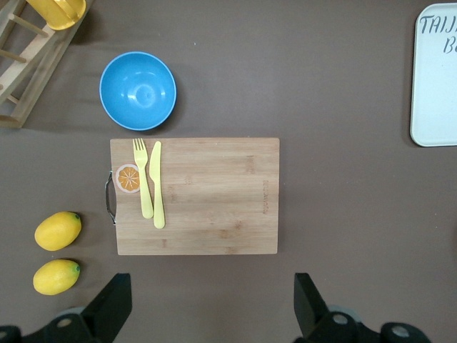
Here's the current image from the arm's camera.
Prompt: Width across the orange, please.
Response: roughly 4.7 cm

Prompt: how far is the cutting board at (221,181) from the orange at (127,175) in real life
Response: roughly 18.6 cm

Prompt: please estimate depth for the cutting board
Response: roughly 55.0 cm

